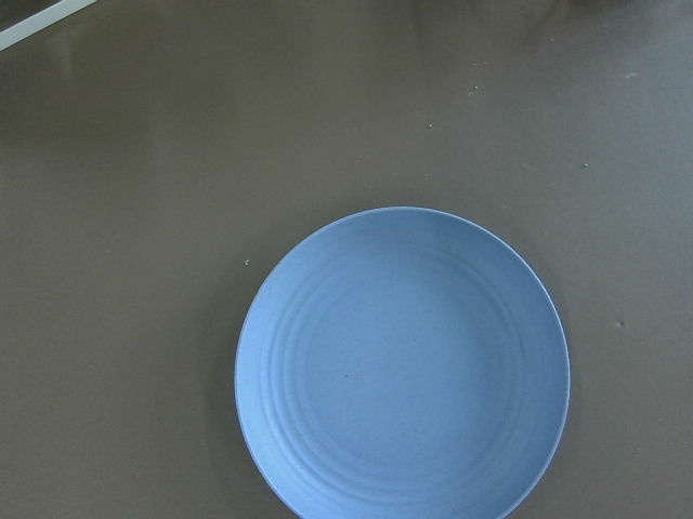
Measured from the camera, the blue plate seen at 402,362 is 13.9 in away.
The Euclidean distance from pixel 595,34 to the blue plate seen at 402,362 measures 11.9 in.
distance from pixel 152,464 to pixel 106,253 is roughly 5.7 in
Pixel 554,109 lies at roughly 15.3 in from the camera.
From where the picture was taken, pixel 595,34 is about 15.8 in away.
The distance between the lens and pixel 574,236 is 14.9 in.
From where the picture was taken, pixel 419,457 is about 13.6 in away.
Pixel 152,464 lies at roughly 13.0 in from the camera.
